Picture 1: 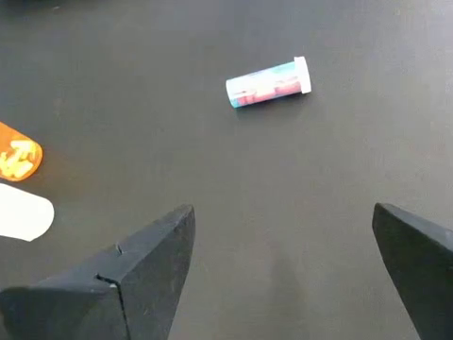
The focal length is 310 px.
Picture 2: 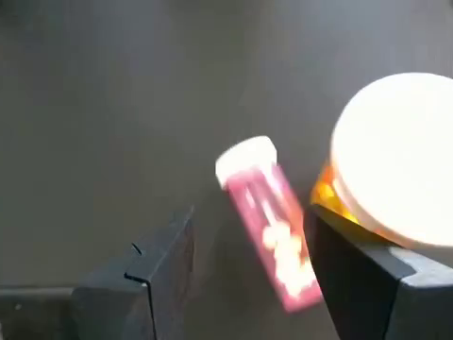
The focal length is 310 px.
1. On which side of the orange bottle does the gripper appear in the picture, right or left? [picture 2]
Left
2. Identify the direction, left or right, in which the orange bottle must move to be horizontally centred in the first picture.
Right
